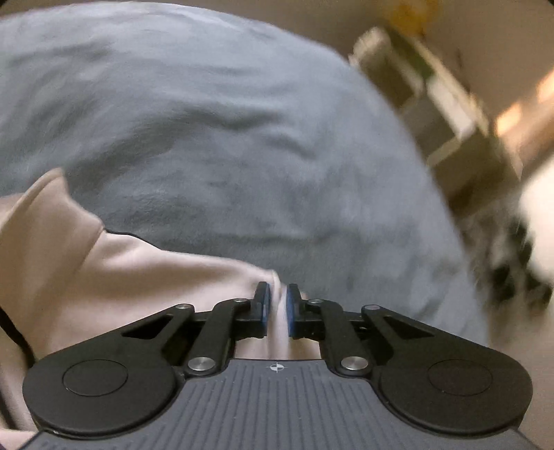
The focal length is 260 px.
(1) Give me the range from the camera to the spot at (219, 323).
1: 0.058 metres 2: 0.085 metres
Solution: 2
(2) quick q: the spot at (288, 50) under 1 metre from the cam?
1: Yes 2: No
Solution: 1
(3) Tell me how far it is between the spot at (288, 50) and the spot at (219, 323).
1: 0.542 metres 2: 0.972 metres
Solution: 1
